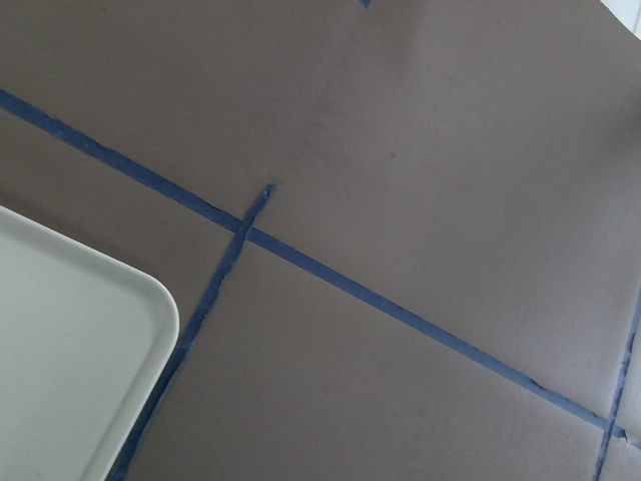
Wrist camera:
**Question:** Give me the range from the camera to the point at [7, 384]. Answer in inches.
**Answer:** 10.0 inches

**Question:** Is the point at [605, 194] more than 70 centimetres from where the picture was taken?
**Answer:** No

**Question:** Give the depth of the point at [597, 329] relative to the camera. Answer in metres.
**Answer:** 0.449 metres

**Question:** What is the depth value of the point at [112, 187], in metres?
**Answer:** 0.284 metres

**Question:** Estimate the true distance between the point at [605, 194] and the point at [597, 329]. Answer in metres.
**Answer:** 0.135 metres

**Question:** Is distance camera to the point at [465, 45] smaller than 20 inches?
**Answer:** Yes

